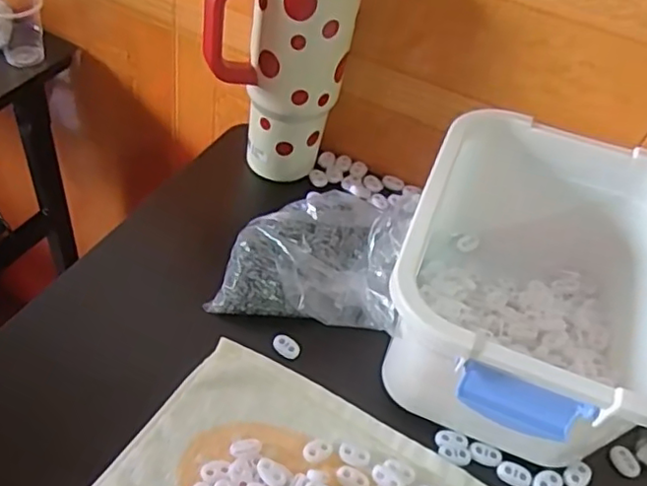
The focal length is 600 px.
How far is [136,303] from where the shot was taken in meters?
0.577

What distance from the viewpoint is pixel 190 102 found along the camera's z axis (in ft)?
2.435

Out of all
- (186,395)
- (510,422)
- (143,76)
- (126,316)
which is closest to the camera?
(510,422)

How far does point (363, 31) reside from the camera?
23.67 inches

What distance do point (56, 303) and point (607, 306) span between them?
0.475 m

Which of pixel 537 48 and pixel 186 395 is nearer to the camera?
pixel 186 395

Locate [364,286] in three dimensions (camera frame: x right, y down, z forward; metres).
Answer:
(0.026, 0.033, 0.441)

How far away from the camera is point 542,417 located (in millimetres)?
382

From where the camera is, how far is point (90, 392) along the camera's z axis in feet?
1.794

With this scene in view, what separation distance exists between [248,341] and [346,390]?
8.6cm

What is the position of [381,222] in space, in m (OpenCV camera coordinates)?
(0.041, -0.013, 0.491)

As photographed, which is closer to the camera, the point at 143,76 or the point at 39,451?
the point at 39,451

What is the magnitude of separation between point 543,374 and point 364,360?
0.146m

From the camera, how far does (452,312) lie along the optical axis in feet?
1.658

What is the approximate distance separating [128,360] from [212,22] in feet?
1.056

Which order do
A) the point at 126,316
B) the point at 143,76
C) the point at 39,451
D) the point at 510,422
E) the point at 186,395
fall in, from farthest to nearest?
the point at 143,76, the point at 126,316, the point at 39,451, the point at 186,395, the point at 510,422

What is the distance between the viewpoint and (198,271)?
2.084 feet

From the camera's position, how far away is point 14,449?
48.3 centimetres

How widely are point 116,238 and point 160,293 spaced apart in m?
0.086

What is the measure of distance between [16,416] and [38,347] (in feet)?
0.215

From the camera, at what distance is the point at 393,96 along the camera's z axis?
64.7cm

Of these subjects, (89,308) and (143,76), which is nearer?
(89,308)

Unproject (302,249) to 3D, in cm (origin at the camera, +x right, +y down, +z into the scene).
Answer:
(-2.0, 0.7, 49.6)
